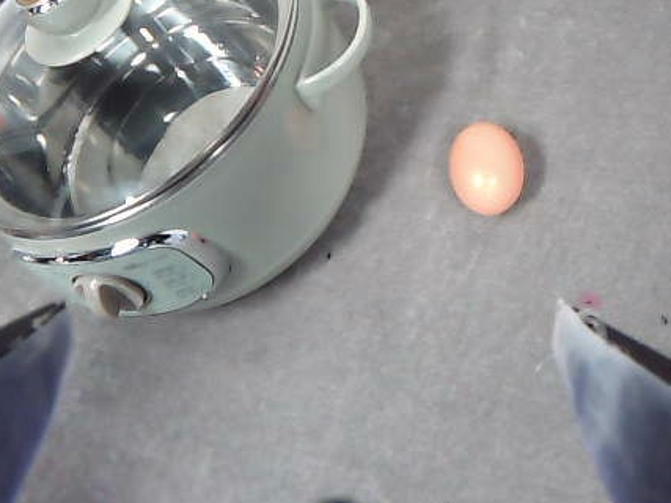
Input: Along the line the hand is pointing, how far ahead of the fingertips does the egg at 489,168 lie, in inches?
Output: 10.3 inches
Input: What is the forward (approach-axis) distance from the jaw tips to the pot at 241,205, in inches?
Output: 9.1 inches
Input: How much do the fingers need to go left or right to get in line with the egg at 489,168, in inches?
Output: right 3.6 inches
Input: Is the lid at 121,63 left or right of the gripper, and by how much, in inches?
Output: left 5.7 inches
